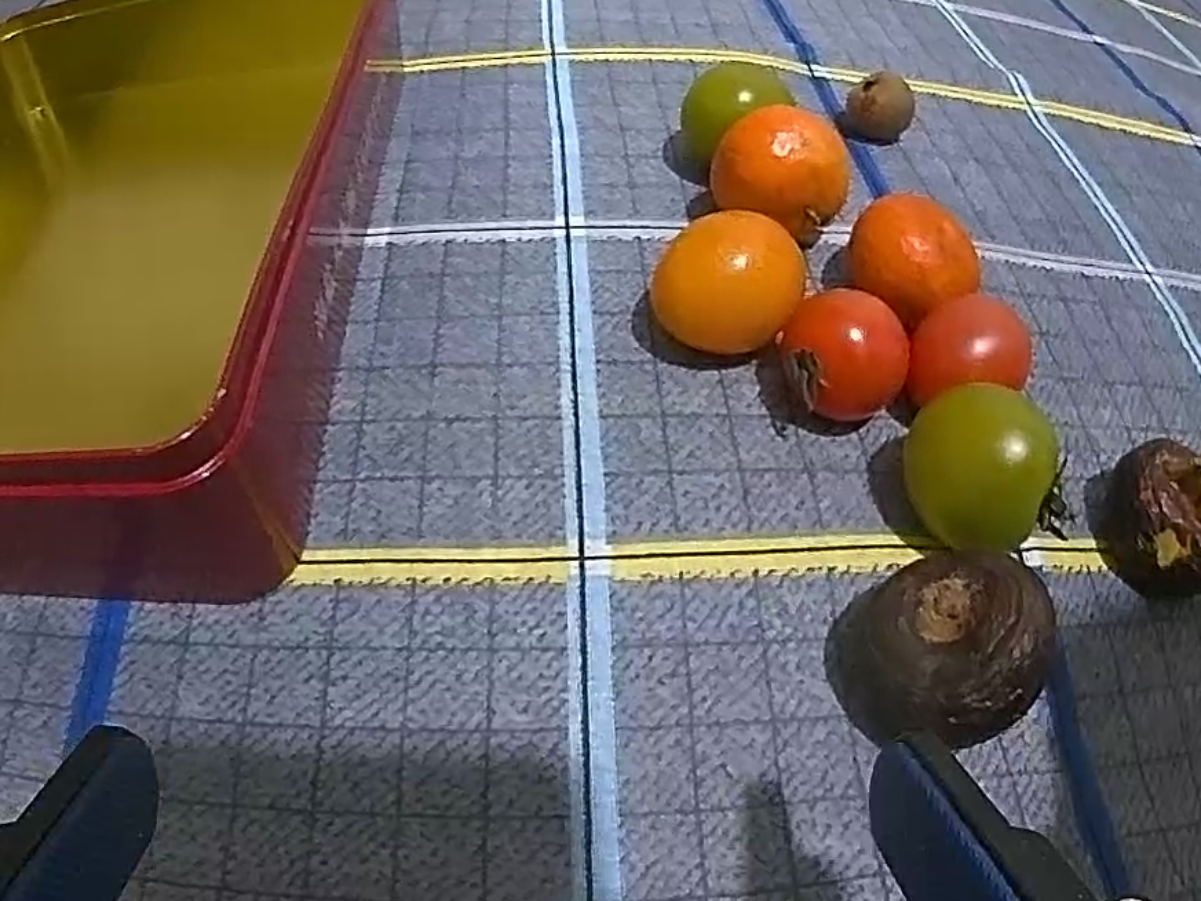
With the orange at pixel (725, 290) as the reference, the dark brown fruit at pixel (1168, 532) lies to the right in the picture.
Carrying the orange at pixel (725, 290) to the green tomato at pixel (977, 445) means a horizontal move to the right in the frame.
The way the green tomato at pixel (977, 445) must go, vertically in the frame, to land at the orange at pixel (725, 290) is up.
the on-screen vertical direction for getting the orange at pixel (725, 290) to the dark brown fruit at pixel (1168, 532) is down
